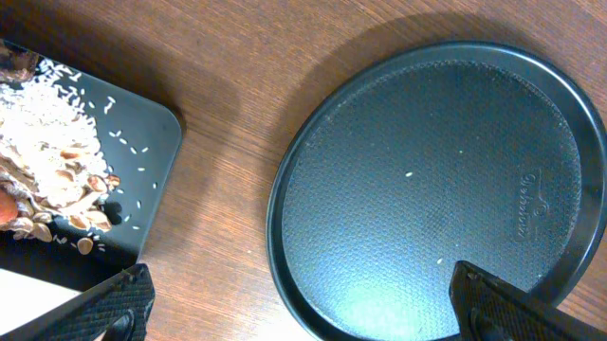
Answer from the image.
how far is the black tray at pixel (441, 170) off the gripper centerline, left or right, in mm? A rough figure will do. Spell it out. right by one hundred forty-three millimetres
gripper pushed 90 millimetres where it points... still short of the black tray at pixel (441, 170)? yes
